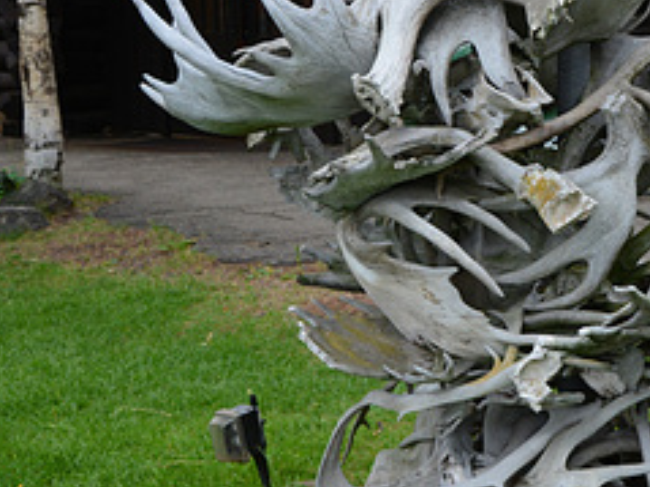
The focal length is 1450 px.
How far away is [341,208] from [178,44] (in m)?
0.62

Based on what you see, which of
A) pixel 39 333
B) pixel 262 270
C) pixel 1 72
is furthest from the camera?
pixel 1 72

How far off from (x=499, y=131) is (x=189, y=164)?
10.3 meters

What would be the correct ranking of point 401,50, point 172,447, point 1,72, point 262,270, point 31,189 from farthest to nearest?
point 1,72 > point 31,189 > point 262,270 > point 172,447 > point 401,50

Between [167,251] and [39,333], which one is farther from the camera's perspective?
[167,251]

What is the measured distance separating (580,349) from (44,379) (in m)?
3.47

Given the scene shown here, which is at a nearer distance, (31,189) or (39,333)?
(39,333)

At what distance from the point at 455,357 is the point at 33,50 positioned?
26.1 ft

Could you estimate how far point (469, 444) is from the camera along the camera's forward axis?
4.17m

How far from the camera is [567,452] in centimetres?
387

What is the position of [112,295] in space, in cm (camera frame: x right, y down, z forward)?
(-120, 30, 851)

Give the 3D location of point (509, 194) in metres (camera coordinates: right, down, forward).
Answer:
(0.51, -0.14, 3.97)

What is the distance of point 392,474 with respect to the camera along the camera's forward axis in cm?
422

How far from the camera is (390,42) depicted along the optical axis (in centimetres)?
387

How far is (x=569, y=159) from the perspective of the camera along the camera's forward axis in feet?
13.4

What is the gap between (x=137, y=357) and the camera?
704cm

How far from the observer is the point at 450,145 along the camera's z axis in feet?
12.8

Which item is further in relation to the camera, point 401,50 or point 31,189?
point 31,189

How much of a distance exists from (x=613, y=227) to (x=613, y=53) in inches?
24.5

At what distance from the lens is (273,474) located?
5220 millimetres

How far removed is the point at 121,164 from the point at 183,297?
6.04 meters

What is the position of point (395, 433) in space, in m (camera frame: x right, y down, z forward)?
(0.28, 0.75, 5.72)

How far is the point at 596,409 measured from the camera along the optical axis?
3.97 meters
